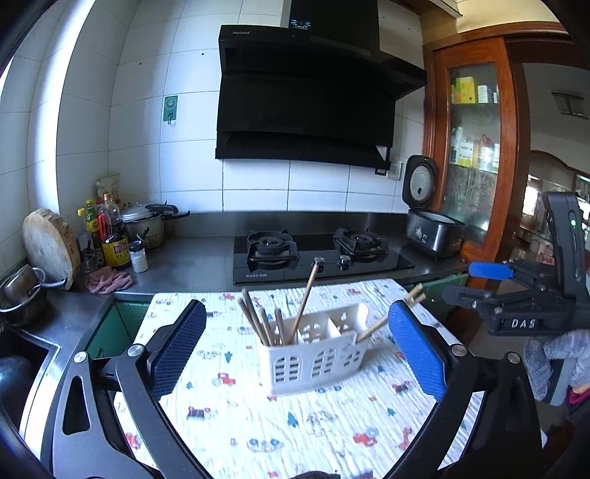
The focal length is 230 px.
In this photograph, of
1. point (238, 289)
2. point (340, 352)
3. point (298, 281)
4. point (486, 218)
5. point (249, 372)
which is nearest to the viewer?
point (340, 352)

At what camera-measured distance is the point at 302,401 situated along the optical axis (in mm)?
329

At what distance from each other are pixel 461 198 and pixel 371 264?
0.748 metres

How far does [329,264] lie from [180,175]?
819 mm

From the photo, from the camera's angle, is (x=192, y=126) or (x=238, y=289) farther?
(x=192, y=126)

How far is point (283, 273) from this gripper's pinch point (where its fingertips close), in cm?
68.0

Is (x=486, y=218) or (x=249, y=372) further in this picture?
(x=486, y=218)

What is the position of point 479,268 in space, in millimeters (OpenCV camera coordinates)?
(218, 36, 207)

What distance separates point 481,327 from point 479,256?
1.943 feet

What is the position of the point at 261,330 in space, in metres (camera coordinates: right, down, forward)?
(-0.046, 0.118, 0.271)

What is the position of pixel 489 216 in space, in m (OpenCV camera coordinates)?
(1.003, -0.111, 0.869)

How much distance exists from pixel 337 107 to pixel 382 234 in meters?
0.764

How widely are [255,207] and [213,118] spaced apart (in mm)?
503

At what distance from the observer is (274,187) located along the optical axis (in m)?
1.124

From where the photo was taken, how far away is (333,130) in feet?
3.277

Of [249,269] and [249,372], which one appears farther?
[249,269]

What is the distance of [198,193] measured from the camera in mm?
1040

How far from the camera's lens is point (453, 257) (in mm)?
1024

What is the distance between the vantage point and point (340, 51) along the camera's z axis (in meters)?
0.639

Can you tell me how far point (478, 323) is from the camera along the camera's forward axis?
3.270 feet

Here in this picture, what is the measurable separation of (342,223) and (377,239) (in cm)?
26.5

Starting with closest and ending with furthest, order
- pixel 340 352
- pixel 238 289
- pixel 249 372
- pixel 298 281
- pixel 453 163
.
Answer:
pixel 340 352
pixel 249 372
pixel 238 289
pixel 298 281
pixel 453 163

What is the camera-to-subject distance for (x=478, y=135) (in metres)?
0.859

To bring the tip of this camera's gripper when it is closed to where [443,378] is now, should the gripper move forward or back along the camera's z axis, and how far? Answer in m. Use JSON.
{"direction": "back", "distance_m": 0.074}

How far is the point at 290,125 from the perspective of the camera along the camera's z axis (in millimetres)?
945

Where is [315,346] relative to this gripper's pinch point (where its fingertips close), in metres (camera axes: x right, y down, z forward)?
(0.026, 0.125, 0.176)

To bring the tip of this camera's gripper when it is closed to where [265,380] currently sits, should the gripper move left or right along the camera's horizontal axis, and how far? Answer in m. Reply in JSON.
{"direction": "left", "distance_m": 0.055}
